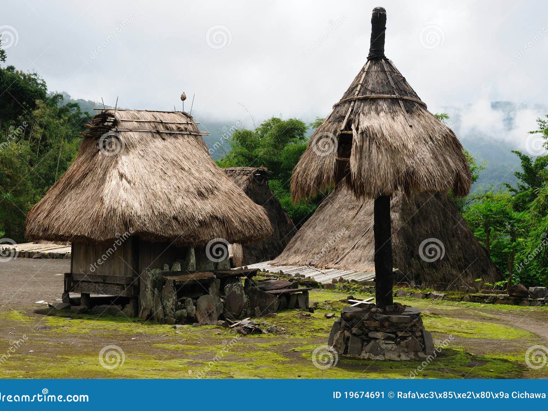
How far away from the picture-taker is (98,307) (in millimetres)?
11401

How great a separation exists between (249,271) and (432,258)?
7011 mm

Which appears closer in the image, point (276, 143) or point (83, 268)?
point (83, 268)

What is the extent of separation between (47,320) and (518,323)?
8.86 m

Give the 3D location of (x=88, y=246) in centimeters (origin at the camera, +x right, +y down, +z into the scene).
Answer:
(-383, 85, 1151)

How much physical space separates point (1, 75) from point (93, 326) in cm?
3519

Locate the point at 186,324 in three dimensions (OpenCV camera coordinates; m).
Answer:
(-1.62, 2.19, 10.25)

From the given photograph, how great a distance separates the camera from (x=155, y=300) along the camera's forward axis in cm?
1049

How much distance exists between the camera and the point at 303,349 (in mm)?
8064

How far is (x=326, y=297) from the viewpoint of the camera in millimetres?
14114

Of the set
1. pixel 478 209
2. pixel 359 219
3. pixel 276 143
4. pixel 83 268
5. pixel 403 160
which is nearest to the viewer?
pixel 403 160

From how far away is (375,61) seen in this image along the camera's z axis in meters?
8.39

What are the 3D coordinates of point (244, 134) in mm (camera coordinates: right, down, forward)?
(-1769, -4231, 32994)

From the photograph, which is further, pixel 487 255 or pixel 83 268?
pixel 487 255

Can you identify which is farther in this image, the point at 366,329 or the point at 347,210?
the point at 347,210

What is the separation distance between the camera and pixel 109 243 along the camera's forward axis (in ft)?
35.0

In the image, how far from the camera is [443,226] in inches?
699

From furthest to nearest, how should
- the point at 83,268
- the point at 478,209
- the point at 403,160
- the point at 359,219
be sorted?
the point at 478,209, the point at 359,219, the point at 83,268, the point at 403,160

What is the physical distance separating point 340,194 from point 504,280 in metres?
6.23

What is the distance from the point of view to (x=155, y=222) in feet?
33.7

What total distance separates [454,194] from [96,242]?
6.39m

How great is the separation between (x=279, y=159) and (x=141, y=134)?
18.5 meters

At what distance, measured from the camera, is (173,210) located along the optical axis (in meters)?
10.6
